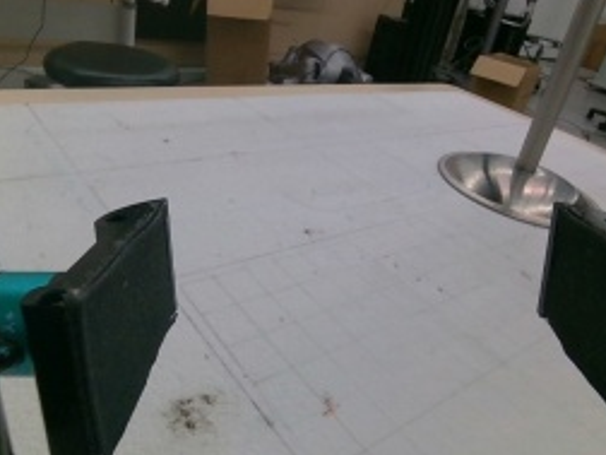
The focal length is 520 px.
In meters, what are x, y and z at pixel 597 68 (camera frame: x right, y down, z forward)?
(2.327, -1.254, 4.022)

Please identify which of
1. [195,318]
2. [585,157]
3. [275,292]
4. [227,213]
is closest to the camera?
[195,318]

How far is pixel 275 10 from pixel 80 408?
3045mm

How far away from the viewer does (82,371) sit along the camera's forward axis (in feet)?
0.218

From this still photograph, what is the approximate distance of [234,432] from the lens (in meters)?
0.197

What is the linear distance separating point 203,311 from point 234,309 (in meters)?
0.015

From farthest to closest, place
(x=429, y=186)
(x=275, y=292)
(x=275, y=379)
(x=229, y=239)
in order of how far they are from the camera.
(x=429, y=186)
(x=229, y=239)
(x=275, y=292)
(x=275, y=379)

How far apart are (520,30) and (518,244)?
3684 mm

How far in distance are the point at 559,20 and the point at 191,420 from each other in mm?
4375

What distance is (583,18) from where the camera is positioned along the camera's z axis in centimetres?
39.8

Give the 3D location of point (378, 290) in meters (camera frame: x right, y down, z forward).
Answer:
(0.043, 0.035, 0.294)

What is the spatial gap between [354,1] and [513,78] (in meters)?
1.060

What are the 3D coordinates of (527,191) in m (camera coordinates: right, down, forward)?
(0.194, -0.031, 0.446)

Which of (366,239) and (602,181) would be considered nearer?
(366,239)

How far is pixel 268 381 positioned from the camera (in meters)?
0.221

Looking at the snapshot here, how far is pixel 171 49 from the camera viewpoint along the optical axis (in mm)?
2486

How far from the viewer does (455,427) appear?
220mm

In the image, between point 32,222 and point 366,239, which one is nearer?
point 32,222

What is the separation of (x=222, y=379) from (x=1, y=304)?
15.3 centimetres

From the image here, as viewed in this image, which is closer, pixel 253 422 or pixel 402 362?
pixel 253 422

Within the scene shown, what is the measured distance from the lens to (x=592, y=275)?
0.084 metres

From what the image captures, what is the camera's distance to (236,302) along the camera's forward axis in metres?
0.261

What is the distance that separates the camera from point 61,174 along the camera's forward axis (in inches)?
13.24
